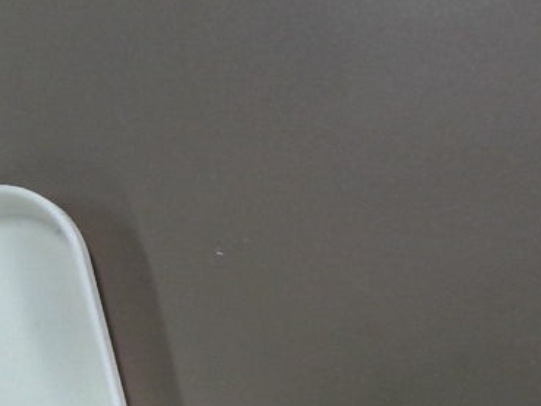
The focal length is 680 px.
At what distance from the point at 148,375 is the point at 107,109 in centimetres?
10.2

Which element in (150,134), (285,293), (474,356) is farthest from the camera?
(150,134)

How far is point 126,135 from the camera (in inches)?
10.51

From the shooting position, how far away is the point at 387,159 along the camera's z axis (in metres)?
0.240

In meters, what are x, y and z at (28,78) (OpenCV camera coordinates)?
(-0.093, -0.048, 0.280)

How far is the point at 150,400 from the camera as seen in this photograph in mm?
253

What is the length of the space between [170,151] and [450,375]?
131 mm

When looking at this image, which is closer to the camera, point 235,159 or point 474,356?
point 474,356

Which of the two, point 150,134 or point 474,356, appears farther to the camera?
point 150,134

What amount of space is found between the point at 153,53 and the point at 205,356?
11.6 cm

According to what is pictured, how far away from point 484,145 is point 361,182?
0.045 meters

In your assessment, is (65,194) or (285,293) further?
(65,194)

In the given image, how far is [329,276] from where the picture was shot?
0.790ft

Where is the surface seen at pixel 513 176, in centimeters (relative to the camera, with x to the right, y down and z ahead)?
(8.3, -0.9, 22.7)

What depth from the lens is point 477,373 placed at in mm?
223

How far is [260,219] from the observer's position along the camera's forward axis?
250 mm

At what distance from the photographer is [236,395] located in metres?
0.245

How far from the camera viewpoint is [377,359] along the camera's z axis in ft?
0.764

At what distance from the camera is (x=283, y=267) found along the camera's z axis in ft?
0.806

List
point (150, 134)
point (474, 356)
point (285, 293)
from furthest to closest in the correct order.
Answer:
point (150, 134) → point (285, 293) → point (474, 356)

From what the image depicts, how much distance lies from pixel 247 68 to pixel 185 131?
0.033 meters

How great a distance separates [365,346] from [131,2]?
0.517 feet

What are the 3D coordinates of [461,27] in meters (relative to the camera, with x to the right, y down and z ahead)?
(0.067, -0.062, 0.238)
